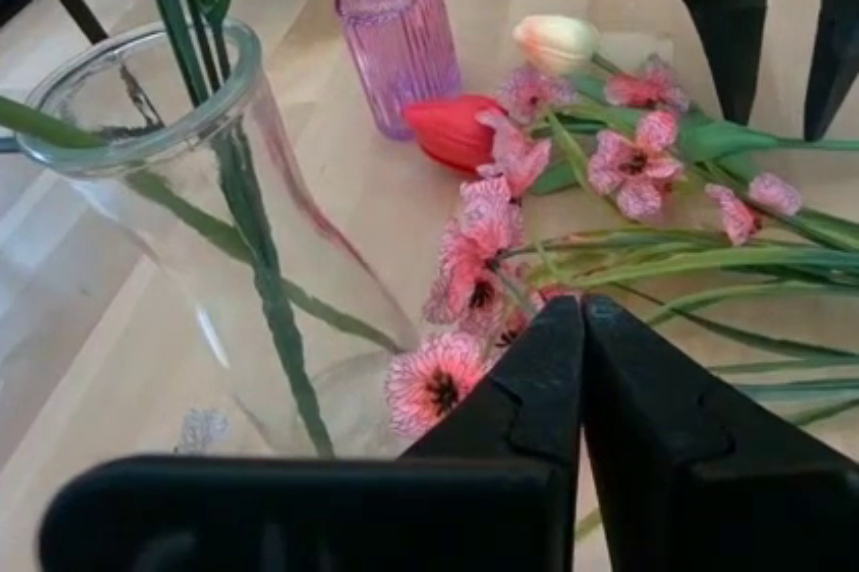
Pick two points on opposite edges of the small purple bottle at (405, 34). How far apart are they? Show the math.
True size ≈ 4.8 cm
Opposite edges: (351, 47), (448, 24)
Size in the image = √((448 - 351)² + (47 - 24)²) = 100 px
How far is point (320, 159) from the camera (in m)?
0.328
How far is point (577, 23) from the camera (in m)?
0.333
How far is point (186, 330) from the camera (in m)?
0.265
